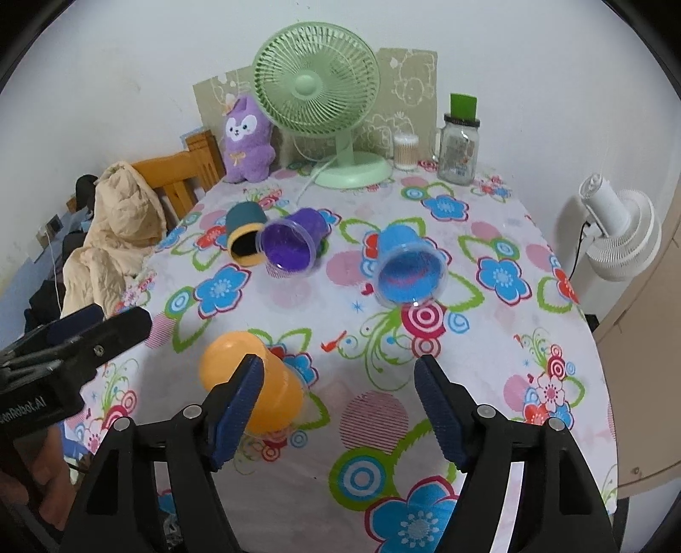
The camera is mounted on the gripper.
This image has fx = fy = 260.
<question>Pick the nearer of the point at (335, 165) and the point at (414, 358).</question>
<answer>the point at (414, 358)</answer>
<question>am i right that the point at (456, 494) is further from camera than the point at (209, 432)
Reply YES or NO.</question>
<answer>YES</answer>
<question>Looking at this photo, what's the depth of the point at (376, 318)? A rough figure will do.</question>
<answer>0.28 m</answer>
<question>So how far away from us is the point at (459, 478) in this picture? A rough figure will do.</question>
<answer>0.16 m</answer>
<question>What's the camera depth reading for the point at (301, 488)? A rough figure will do.</question>
<answer>0.17 m</answer>
<question>Calculate the distance from the point at (456, 494) to the point at (376, 318). A rough figure will do.</question>
<answer>0.19 m</answer>
